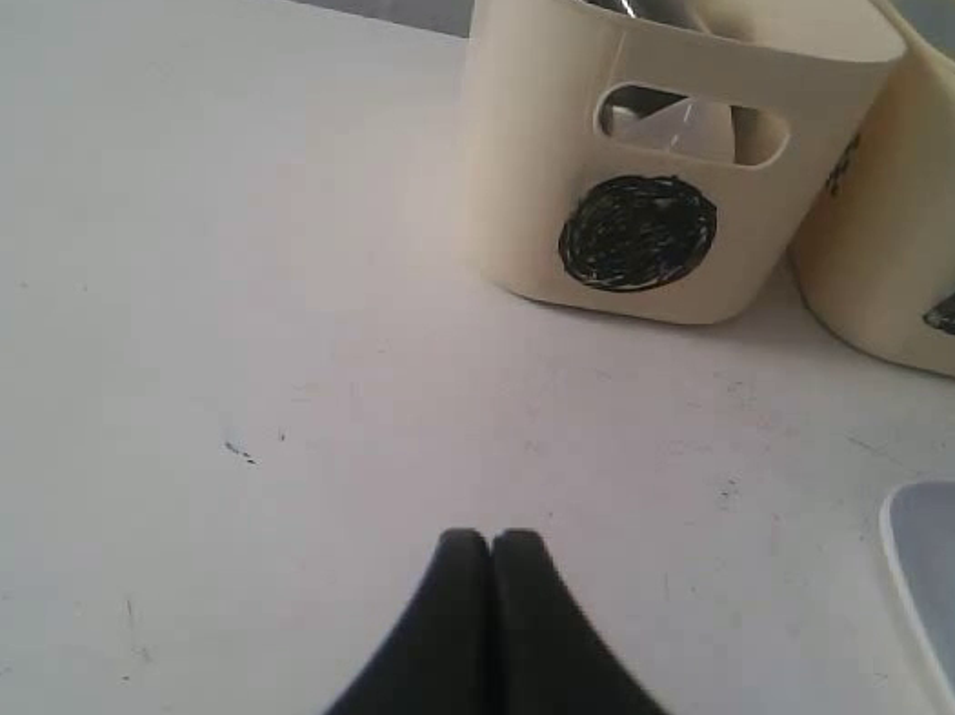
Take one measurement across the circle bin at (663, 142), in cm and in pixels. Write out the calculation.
Real size ≈ 15.7 cm
Opposite edges: (466, 141), (844, 141)
Size in pixels = 844 - 466 = 378 px
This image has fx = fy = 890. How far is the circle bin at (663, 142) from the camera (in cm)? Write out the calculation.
Distance = focal length × real size / size in pixels = 890 × 15.7 / 378 = 37.0 cm
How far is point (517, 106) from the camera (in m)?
0.358
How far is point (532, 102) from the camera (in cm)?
35.2
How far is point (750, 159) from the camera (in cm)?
37.6
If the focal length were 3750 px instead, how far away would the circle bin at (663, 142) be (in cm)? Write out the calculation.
Distance = focal length × real size / size in pixels = 3750 × 15.7 / 378 = 155.8 cm
